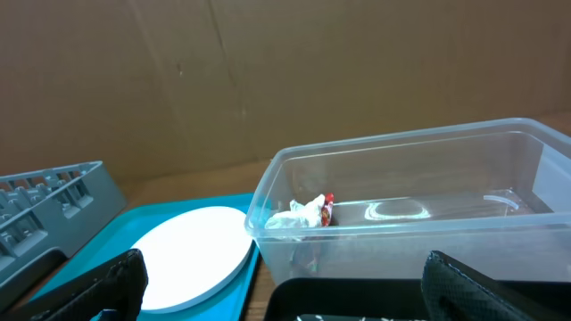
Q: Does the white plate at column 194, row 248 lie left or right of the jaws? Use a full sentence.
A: Horizontally, the white plate at column 194, row 248 is offset from the gripper to the left.
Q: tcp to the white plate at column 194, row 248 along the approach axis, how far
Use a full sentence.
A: The remaining forward travel before the fingers are even with the white plate at column 194, row 248 is 250 mm.
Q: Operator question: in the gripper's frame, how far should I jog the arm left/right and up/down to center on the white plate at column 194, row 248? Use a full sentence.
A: The alignment correction needed for the white plate at column 194, row 248 in the gripper's frame is 127 mm to the left and 216 mm down.
